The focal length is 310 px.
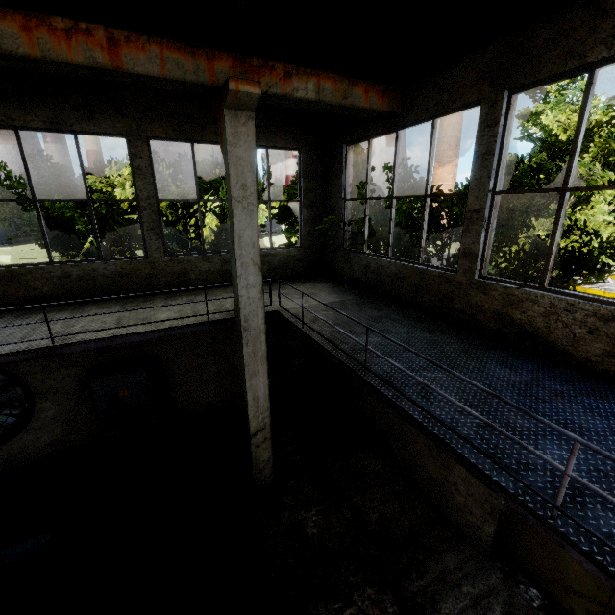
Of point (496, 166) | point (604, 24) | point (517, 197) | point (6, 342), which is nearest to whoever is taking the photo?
point (604, 24)

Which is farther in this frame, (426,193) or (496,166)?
(426,193)

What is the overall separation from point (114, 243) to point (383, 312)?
1956cm

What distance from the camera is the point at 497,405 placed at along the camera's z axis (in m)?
3.33

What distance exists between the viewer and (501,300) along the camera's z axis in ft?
15.4

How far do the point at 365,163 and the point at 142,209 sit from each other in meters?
15.0

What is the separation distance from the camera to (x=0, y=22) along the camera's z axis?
11.2ft

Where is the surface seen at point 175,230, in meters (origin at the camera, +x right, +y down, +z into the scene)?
(-5.19, -3.04, 12.08)

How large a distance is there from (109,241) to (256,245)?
1845 cm

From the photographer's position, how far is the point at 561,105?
30.9ft

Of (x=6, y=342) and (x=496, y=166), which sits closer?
(x=496, y=166)

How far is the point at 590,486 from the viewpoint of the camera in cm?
188

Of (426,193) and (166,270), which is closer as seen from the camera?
(426,193)

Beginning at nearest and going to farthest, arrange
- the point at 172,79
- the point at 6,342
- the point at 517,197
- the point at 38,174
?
the point at 172,79, the point at 6,342, the point at 517,197, the point at 38,174

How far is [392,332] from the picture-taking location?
5.29 m

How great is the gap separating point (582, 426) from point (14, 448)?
10.6 meters

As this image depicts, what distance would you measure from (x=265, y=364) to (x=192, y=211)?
28.1 feet

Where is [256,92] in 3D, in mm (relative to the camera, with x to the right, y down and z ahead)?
(-733, -3064, 4387)

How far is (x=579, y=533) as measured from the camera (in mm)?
2016

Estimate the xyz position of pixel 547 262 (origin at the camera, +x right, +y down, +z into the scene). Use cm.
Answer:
(323, -60, 414)

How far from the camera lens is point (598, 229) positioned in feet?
26.2

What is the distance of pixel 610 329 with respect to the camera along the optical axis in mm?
3594

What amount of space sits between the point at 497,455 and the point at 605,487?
71 centimetres
